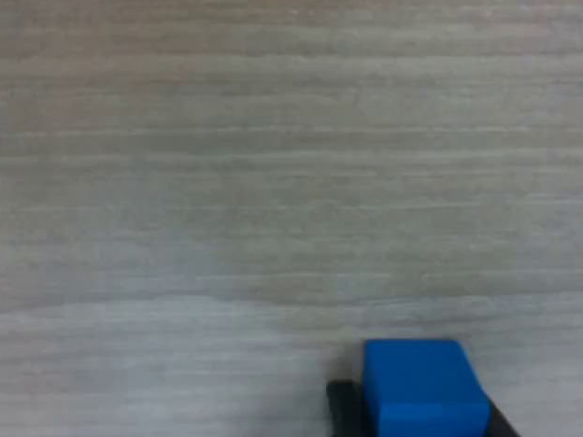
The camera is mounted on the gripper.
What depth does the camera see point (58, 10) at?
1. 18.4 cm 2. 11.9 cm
2
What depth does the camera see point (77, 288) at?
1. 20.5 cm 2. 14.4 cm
2
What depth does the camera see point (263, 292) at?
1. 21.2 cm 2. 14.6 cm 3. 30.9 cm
2
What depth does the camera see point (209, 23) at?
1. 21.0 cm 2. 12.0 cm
2
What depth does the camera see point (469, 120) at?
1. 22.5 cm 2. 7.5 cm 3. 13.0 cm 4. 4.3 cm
3
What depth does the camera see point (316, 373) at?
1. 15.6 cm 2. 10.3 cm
1
